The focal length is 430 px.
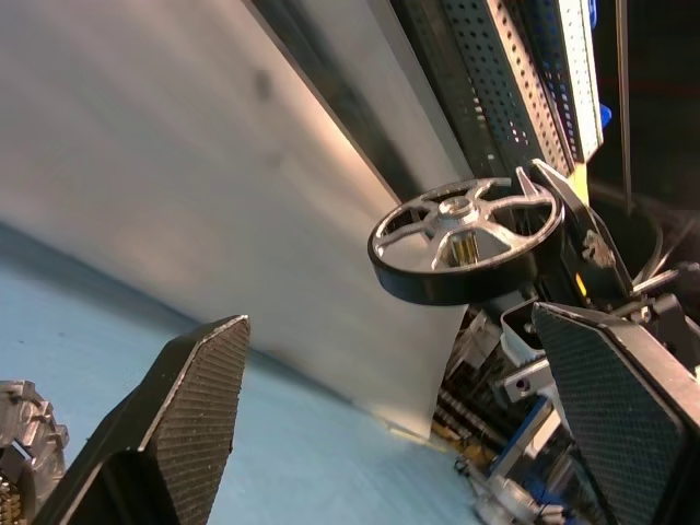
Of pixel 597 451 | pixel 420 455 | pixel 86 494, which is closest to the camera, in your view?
pixel 86 494

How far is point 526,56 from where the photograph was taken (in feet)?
2.371

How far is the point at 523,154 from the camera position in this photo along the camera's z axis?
85.1cm

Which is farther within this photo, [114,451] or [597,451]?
[597,451]

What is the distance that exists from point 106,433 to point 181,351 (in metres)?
0.018

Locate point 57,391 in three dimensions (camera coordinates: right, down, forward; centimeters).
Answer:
(-20.1, 8.5, 28.8)

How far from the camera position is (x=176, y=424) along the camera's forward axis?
0.067m

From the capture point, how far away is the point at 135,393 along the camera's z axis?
7.0 centimetres

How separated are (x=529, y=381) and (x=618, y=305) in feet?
0.173

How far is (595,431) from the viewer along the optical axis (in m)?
0.080

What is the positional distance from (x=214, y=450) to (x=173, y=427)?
2.1cm

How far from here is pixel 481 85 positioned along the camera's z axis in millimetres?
776

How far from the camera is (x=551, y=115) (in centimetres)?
81.6

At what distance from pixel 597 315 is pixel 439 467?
0.859 metres

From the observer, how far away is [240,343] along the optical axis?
101mm

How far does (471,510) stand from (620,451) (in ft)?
2.825

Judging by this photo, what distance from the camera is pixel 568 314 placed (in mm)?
91

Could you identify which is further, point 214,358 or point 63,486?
point 214,358

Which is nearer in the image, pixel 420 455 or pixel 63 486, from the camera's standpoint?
pixel 63 486

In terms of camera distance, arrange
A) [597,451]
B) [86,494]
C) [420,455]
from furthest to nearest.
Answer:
1. [420,455]
2. [597,451]
3. [86,494]

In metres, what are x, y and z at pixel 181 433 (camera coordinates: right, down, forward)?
(-0.028, 0.027, 0.068)

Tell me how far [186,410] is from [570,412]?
0.256 ft

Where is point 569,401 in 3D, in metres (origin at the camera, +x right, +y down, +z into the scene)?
(0.047, 0.030, 0.093)
